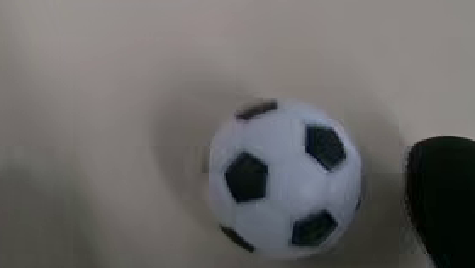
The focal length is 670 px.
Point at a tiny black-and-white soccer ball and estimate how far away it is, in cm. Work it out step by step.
Position in the image: (284, 178)
Edges: (285, 100), (285, 258)
Size in the image = 258 − 100 = 158 px
Real size ≈ 2.2 cm
Depth = focal length × real size / size in the image = 670 × 2.2 / 158 = 9.3 cm
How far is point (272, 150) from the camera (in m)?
0.089
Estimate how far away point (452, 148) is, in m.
0.086
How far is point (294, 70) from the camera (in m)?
0.109
